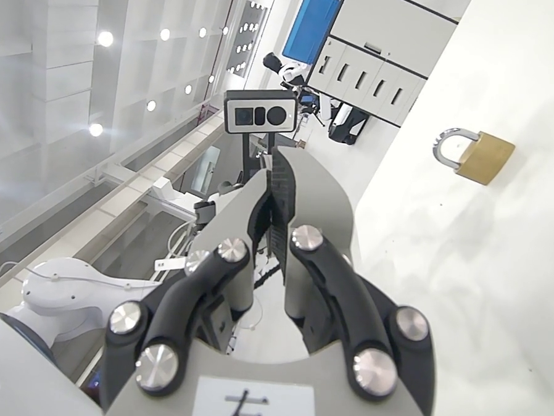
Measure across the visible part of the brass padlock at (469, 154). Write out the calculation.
Physical span ≈ 4.3 cm
Opposite edges: (461, 175), (480, 131)
Span in the image = √((480 - 461)² + (175 - 131)²) = 48 px
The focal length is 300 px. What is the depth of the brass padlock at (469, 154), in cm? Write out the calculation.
Depth = focal length × physical span / span in the image = 300 × 4.3 / 48 = 26.9 cm
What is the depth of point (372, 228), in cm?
50.5
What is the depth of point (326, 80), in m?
2.007
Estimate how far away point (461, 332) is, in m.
0.231
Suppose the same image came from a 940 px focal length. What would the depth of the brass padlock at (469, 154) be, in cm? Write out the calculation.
Depth = focal length × physical span / span in the image = 940 × 4.3 / 48 = 84.2 cm
